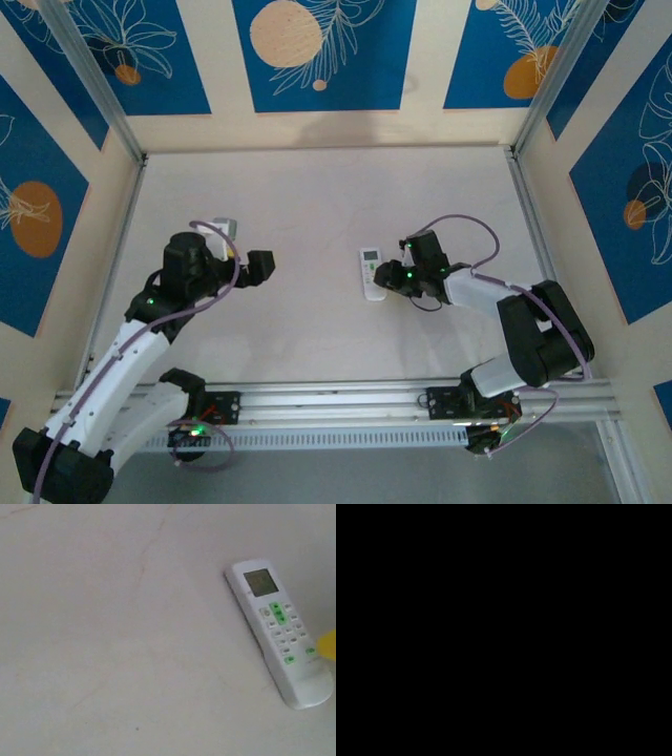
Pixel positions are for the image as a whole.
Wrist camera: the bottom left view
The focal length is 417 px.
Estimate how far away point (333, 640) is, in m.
0.352
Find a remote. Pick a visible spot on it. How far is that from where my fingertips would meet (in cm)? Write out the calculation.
Where the fingertips would meet: at (150, 732), depth ≈ 9.4 cm
Remote: at (279, 632), depth ≈ 38.6 cm
Ahead = object depth − fingertip depth = 38.6 − 9.4 = 29.2 cm
Right of the fingertips ≈ 12.5 cm
Down from the fingertips ≈ 1.5 cm
Distance = √(ahead² + right² + down²) = √(29.2² + 12.5² + 1.5²) = 31.8 cm
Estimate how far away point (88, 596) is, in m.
0.336
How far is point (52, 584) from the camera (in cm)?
32.7
